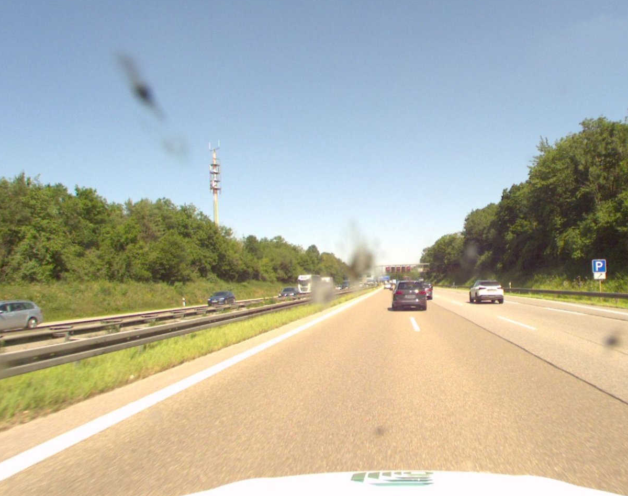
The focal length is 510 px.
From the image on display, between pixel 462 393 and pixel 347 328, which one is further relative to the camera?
pixel 347 328

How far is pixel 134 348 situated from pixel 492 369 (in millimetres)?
6720

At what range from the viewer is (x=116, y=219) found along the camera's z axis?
76887mm

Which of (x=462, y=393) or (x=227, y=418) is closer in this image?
(x=227, y=418)

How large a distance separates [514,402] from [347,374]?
10.00ft

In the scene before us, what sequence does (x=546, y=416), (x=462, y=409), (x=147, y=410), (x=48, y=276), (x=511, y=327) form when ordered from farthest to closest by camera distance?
(x=48, y=276), (x=511, y=327), (x=147, y=410), (x=462, y=409), (x=546, y=416)

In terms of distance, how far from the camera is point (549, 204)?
57.6 meters

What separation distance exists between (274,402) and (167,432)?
150cm

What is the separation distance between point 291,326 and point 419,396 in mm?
11757

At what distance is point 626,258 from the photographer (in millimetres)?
40344

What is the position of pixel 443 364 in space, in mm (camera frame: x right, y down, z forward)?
(2389, 2111, 8941)

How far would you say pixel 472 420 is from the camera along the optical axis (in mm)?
5276

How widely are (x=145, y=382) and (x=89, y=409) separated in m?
1.62

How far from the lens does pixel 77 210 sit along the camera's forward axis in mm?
58780

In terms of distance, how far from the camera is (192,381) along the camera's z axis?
323 inches

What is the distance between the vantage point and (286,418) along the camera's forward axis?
5809 mm

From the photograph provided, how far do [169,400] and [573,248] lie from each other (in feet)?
169

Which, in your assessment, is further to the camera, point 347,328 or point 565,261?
point 565,261

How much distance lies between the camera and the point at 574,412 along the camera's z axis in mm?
5294

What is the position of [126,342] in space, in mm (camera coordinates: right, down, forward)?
(-3152, 1640, 9255)

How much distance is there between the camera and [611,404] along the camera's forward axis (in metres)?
5.56

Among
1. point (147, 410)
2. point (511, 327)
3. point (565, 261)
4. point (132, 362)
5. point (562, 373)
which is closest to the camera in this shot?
point (147, 410)

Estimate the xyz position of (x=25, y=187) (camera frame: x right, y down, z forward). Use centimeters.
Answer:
(-2643, -539, 5243)
